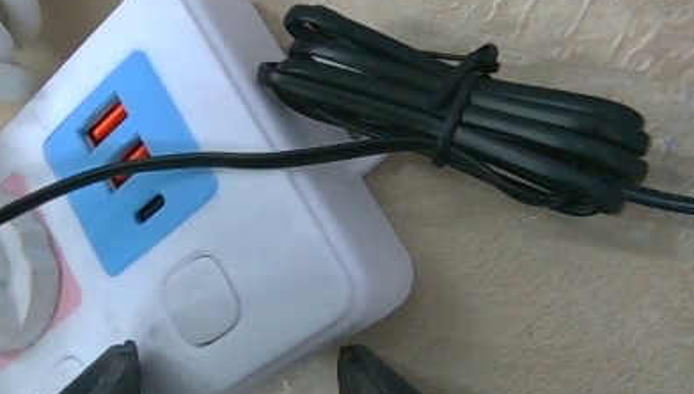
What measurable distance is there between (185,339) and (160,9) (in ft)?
0.206

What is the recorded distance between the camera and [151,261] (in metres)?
0.146

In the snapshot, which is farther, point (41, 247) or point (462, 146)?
point (41, 247)

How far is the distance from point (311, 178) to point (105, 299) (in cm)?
5.1

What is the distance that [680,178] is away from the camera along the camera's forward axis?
13.8 cm

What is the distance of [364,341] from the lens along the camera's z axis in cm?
16.1

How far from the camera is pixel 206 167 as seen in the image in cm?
13.8

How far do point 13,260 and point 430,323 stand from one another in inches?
3.35

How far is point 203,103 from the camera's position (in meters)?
0.140

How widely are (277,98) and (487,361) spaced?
0.064 meters

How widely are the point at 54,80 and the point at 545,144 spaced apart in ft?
0.319

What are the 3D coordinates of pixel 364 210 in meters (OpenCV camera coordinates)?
(0.003, 0.002, 0.142)

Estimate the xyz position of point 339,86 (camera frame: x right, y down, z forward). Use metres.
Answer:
(-0.002, -0.019, 0.134)

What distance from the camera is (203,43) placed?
0.459 ft

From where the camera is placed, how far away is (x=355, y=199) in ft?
0.467

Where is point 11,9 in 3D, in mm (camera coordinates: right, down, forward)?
(-70, -39, 155)

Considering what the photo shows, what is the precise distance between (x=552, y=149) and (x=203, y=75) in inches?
2.44

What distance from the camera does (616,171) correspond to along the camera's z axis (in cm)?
12.5

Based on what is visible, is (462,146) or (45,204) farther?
(45,204)

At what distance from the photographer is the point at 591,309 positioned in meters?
0.144

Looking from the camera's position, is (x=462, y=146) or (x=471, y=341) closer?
(x=462, y=146)
